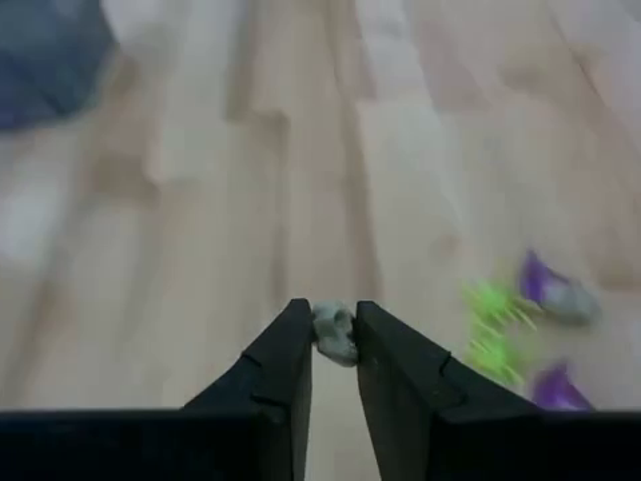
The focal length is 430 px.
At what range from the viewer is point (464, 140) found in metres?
0.24

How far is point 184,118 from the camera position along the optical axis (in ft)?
0.93

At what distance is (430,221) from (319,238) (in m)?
0.05

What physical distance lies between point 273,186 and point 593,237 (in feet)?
0.50

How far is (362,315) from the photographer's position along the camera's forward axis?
0.10 metres

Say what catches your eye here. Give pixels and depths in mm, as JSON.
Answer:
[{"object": "tiny greyish trinket", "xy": [333, 333], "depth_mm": 108}]

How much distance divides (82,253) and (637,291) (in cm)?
26.0

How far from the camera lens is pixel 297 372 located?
0.224 ft

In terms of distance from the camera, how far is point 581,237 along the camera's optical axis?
0.638ft

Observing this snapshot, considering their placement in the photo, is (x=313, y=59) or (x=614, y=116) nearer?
(x=614, y=116)

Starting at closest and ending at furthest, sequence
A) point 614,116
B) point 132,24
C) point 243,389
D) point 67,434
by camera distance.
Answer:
point 67,434 < point 243,389 < point 614,116 < point 132,24

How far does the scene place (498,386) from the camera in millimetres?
66

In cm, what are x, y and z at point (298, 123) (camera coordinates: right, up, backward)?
(-1.4, 7.1, -26.4)

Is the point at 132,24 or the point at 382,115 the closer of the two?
the point at 382,115

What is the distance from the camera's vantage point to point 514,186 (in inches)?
8.49

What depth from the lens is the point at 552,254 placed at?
0.19 metres

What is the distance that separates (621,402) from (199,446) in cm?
17.0

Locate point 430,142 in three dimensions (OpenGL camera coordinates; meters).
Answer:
(0.060, 0.054, -0.240)
